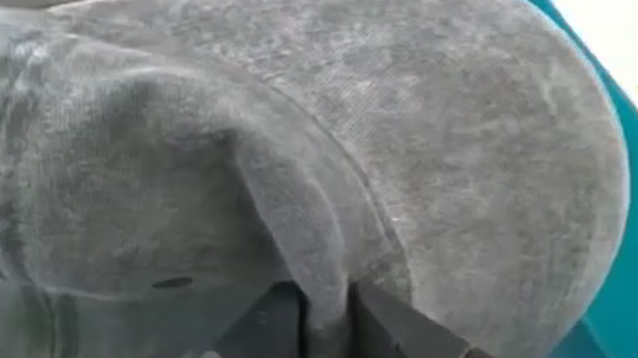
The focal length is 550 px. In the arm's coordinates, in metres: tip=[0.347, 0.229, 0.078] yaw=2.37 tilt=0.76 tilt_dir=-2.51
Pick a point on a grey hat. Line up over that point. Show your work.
Grey hat: pixel (241, 160)
Where the gripper would land: (327, 310)
Error right in the image ≈ -0.020 m
Error up in the image ≈ 0.019 m
Image right, in the arm's axes = (cos(yaw), sin(yaw)) = (cos(2.37), sin(2.37)) = (-0.717, 0.697)
Image up, in the arm's axes = (-sin(yaw), cos(yaw)) = (-0.697, -0.717)
Move = error right * image right + error up * image up = -0.020 * (-0.717, 0.697) + 0.019 * (-0.697, -0.717) = (0.001, -0.028) m
Goal = tip + move = (0.347, 0.229) + (0.001, -0.028) = (0.348, 0.201) m
Distance to move = sqrt(0.001^2 + (-0.028)^2) = 0.028 m
Lined up to begin with (within 0.02 m)? 0.028 >= 0.02, so no
